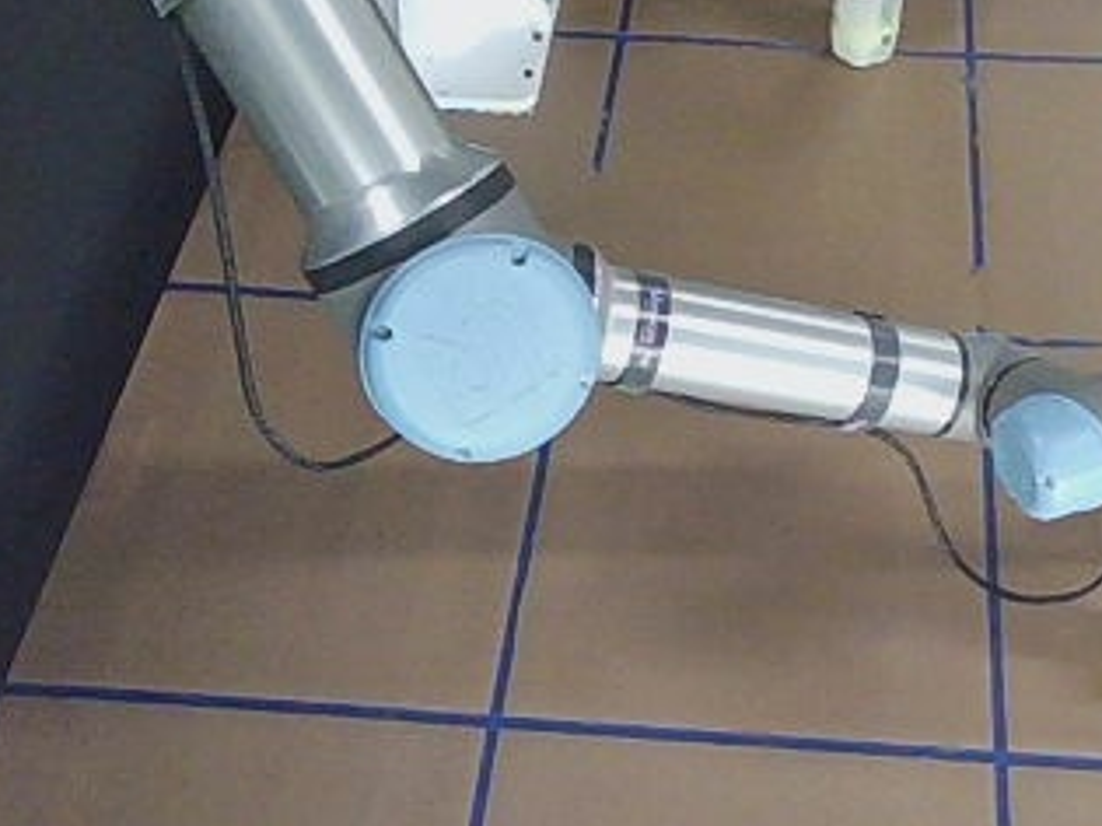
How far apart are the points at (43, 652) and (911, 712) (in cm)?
70.7
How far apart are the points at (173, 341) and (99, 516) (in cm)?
18.9
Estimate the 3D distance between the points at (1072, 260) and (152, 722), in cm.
93.0
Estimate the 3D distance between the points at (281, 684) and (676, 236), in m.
0.56
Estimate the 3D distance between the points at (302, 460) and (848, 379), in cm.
56.2
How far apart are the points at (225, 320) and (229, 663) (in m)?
0.36
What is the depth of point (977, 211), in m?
1.34
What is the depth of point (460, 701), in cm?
103.2
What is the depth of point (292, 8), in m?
0.59
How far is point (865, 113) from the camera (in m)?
1.42
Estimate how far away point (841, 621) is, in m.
1.07
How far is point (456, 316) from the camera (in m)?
0.61
